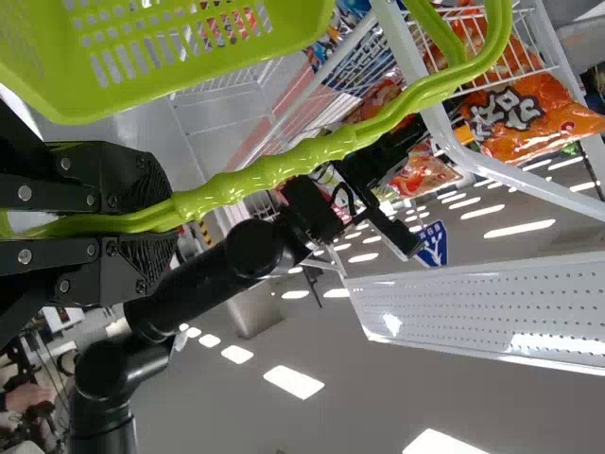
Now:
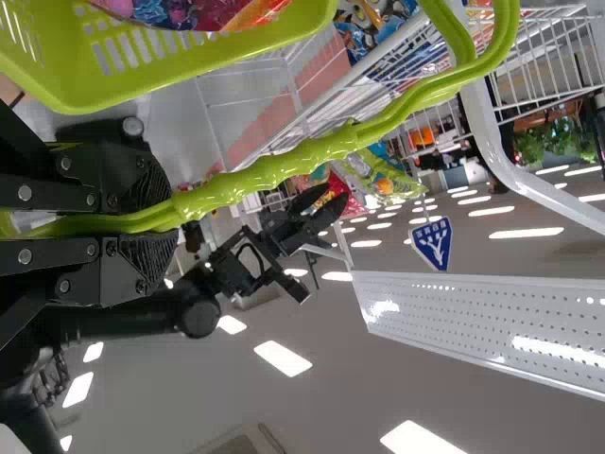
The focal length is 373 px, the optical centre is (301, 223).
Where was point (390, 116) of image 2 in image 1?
moved
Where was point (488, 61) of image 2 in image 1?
moved
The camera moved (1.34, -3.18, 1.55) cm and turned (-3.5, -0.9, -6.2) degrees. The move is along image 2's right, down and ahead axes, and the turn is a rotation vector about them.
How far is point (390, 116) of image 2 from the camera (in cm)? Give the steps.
Same point in image 1: it moved, so can't triangulate
Estimated depth ≈ 16.3 cm
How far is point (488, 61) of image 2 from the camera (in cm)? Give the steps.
Same point in image 1: it moved, so can't triangulate
Estimated depth ≈ 16.3 cm
